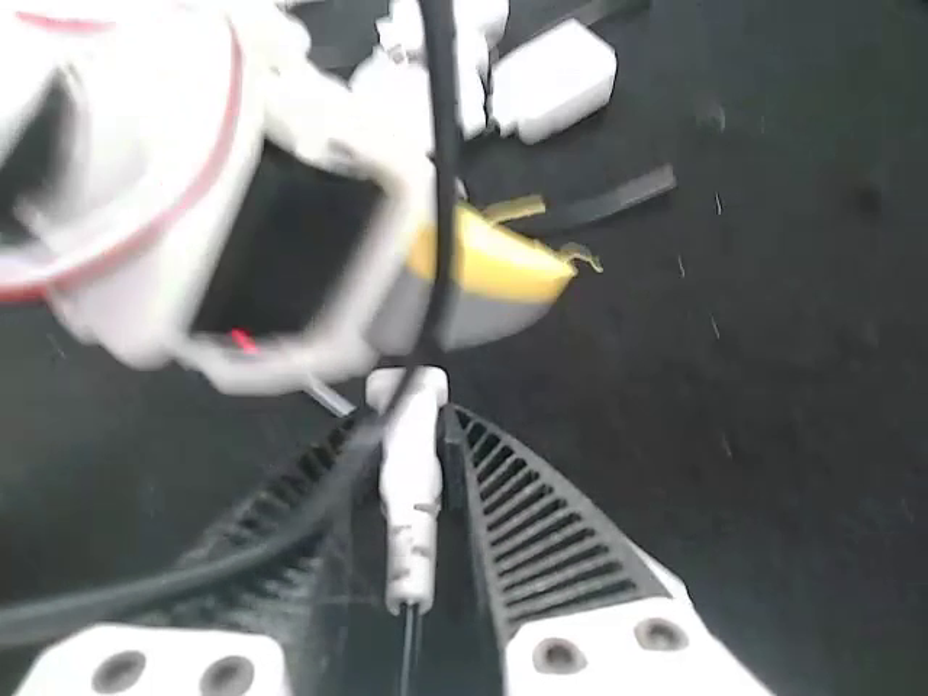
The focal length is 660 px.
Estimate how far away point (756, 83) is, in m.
0.30
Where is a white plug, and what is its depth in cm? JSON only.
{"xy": [556, 79], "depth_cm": 27.0}
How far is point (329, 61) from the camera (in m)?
0.28
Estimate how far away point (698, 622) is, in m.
0.08
